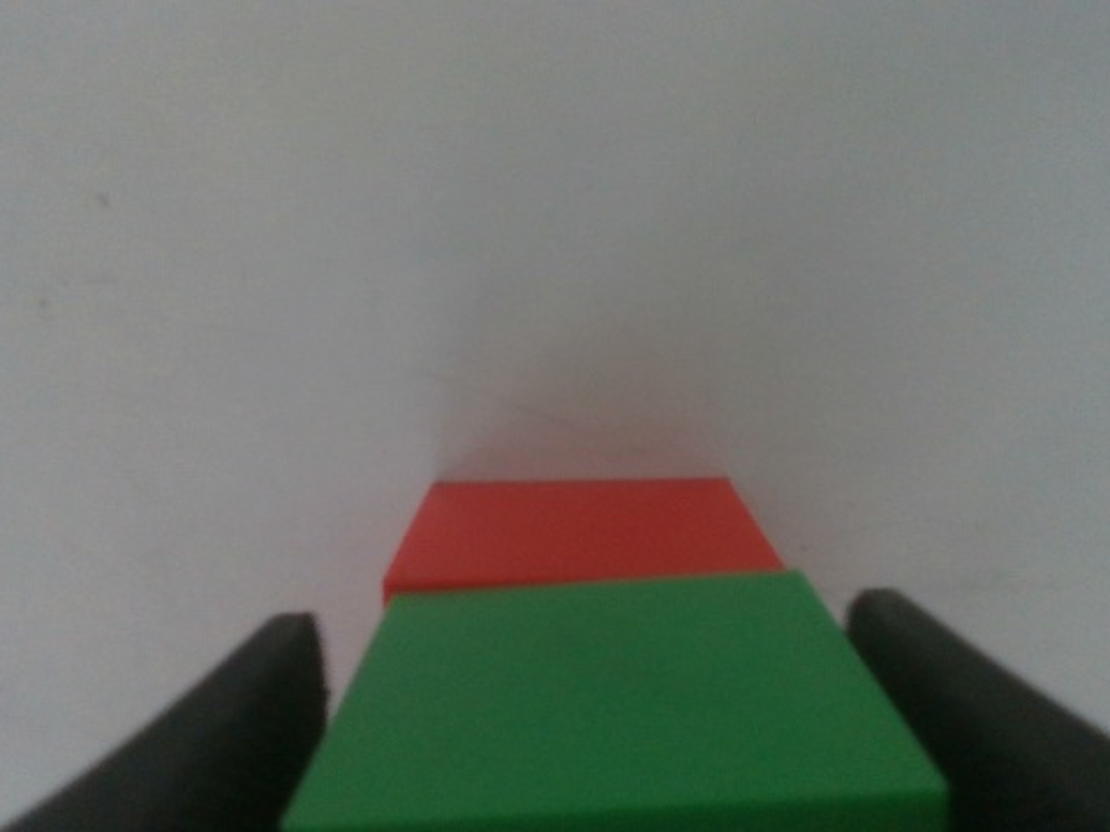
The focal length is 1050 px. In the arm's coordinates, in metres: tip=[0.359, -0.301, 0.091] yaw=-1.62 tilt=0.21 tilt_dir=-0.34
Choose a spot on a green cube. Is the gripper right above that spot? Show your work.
Green cube: pixel (611, 708)
Going straight down, the gripper lands at: (569, 551)
Offset right in the picture ≈ 0.000 m
Offset up in the picture ≈ 0.010 m (measured parallel to the ground, though from here the point appears below the landing spot)
Picture right, in the arm's axes = (cos(yaw), sin(yaw)) = (cos(-1.62), sin(-1.62)) = (-0.049, -0.999)
Picture up, in the arm's axes = (-sin(yaw), cos(yaw)) = (0.999, -0.049)
Move = offset right × picture right + offset up × picture up = 0.000 × (-0.049, -0.999) + 0.010 × (0.999, -0.049) = (0.010, 0.000) m
New position = tip + move = (0.359, -0.301) + (0.010, 0.000) = (0.369, -0.301) m
Distance to move = √(0.010² + 0.000²) = 0.010 m
Lined up (within 0.02 m)? 0.010 < 0.02, so yes
